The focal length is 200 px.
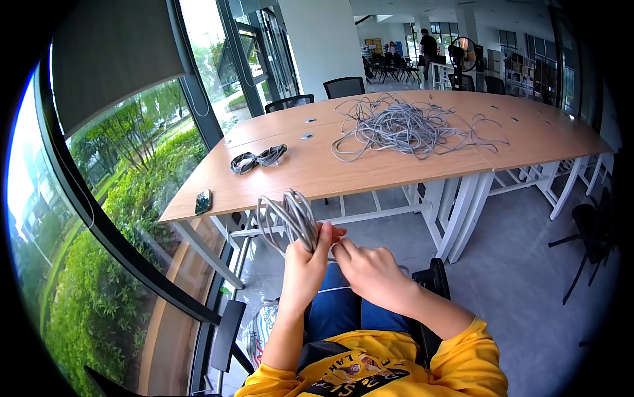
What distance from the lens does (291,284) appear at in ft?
0.78

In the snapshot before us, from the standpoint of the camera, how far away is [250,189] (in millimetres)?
736

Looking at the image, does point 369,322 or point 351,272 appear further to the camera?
point 369,322

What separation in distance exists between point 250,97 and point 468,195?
8.066 ft

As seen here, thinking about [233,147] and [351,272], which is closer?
[351,272]

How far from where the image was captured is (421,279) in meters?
0.49

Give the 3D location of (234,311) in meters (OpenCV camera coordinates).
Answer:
(-0.240, 0.323, 0.484)

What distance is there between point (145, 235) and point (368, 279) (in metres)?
1.52

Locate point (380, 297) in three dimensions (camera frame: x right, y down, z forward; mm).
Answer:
(80, 126, 231)

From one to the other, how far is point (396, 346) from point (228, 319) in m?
0.46

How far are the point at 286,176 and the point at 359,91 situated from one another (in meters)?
1.89

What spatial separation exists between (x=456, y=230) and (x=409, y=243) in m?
0.53

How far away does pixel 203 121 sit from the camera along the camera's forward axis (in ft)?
4.12

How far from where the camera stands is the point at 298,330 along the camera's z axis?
244 millimetres

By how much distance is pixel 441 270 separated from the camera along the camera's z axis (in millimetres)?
460

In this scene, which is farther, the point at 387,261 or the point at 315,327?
the point at 315,327

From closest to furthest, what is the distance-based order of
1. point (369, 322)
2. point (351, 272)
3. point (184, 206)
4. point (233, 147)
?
point (351, 272)
point (369, 322)
point (184, 206)
point (233, 147)

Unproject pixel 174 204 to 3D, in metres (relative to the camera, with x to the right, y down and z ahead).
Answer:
(-0.674, 0.025, 0.784)

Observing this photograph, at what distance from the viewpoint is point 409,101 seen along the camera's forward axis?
1.14m

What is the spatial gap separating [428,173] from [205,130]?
147.0 centimetres

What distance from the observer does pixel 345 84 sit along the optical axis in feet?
6.69

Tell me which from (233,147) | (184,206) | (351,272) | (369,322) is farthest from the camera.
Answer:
(233,147)

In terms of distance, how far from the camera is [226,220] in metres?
1.17
